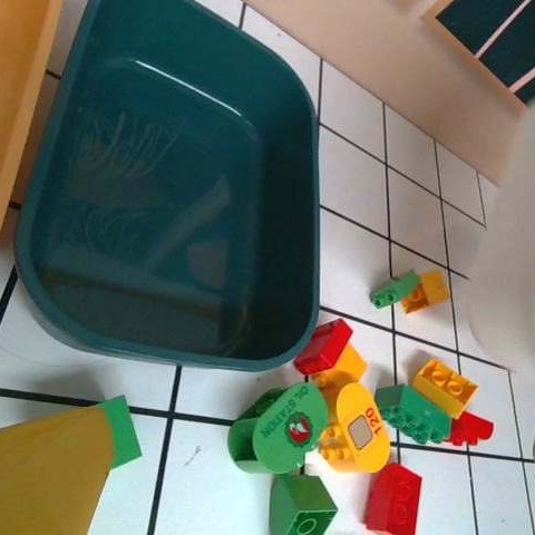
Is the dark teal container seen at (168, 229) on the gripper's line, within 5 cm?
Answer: no
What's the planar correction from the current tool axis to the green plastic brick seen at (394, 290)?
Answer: right: 7 cm, down: 12 cm
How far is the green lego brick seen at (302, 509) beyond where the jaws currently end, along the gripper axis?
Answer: 10 cm
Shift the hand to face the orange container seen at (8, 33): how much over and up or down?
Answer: left: 19 cm, up: 8 cm
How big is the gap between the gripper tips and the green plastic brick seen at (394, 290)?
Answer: 31 cm
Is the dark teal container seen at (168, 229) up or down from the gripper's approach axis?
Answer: down
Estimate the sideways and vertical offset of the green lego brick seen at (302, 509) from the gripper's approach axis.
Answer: left: 1 cm, down: 17 cm
